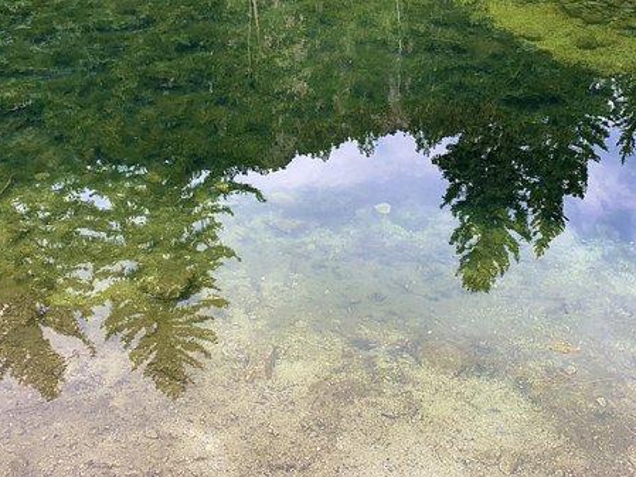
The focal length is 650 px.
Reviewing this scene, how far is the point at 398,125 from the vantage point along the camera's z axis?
8.40 meters

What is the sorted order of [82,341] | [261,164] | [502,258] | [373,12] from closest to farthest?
[82,341] → [502,258] → [261,164] → [373,12]

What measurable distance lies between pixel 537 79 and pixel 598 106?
3.27 feet

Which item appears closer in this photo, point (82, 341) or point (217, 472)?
point (217, 472)

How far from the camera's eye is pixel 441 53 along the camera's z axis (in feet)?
32.8

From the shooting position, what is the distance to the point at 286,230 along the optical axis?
21.1 ft

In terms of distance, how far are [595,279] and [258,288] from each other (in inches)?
114

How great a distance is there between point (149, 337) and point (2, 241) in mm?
2023

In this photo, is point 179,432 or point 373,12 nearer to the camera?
point 179,432

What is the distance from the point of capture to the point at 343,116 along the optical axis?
858 cm

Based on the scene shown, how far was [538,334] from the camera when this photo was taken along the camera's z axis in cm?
496

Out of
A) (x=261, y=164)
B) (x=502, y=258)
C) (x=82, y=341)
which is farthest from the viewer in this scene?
(x=261, y=164)

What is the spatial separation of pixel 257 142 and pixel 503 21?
5.70m

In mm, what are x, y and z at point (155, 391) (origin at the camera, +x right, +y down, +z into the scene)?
(-1110, 1044, 4493)

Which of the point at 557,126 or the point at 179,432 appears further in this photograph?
the point at 557,126

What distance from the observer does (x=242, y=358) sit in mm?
4755

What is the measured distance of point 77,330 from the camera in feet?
16.5

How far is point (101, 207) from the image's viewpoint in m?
6.52

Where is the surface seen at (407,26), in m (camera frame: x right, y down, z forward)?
(1.55, -3.69, 11.30)

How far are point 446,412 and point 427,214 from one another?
275 cm

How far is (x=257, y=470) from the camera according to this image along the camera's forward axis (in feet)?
12.8

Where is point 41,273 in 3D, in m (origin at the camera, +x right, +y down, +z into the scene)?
(-2.34, 0.30, 5.61)

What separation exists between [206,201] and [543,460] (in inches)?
163
